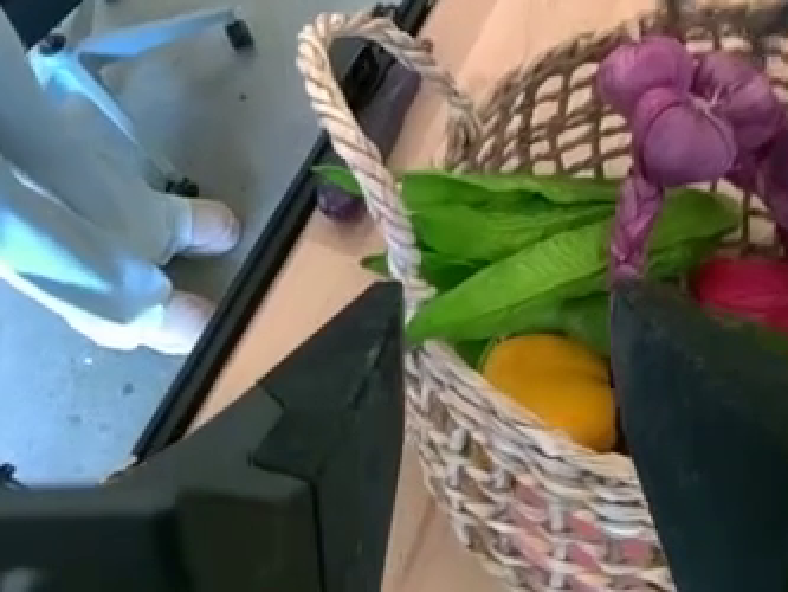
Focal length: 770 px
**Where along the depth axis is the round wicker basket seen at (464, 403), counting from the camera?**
roughly 30.9 centimeters

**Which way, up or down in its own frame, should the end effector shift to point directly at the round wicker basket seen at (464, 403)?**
down

